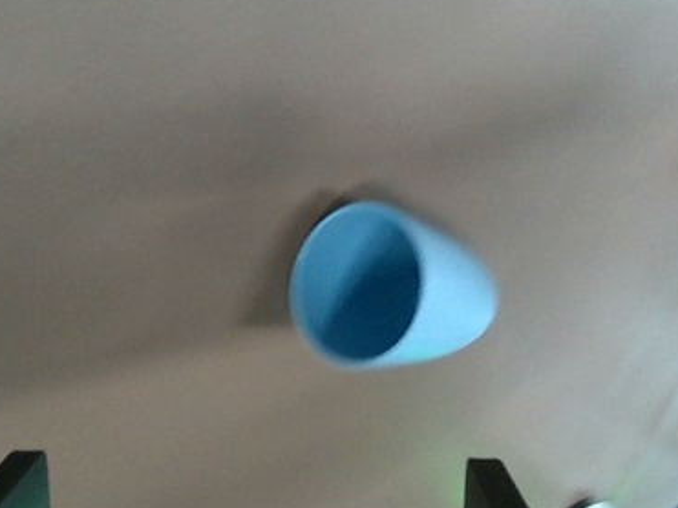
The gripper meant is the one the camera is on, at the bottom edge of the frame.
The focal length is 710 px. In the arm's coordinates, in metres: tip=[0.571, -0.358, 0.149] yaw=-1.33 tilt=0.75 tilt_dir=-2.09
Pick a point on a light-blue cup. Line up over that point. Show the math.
Light-blue cup: pixel (388, 293)
Going straight down, the gripper lands at: (49, 215)
Error right in the image ~ 0.165 m
Error up in the image ~ -0.107 m
Image right, in the arm's axes = (cos(yaw), sin(yaw)) = (cos(-1.33), sin(-1.33)) = (0.238, -0.971)
Image up, in the arm's axes = (-sin(yaw), cos(yaw)) = (0.971, 0.238)
Move = error right * image right + error up * image up = 0.165 * (0.238, -0.971) + (-0.107) * (0.971, 0.238) = (-0.065, -0.186) m
New position = tip + move = (0.571, -0.358) + (-0.065, -0.186) = (0.506, -0.544) m
Distance to move = sqrt((-0.065)**2 + (-0.186)**2) = 0.197 m
Lined up before moving (within 0.02 m)? 0.197 >= 0.02, so no
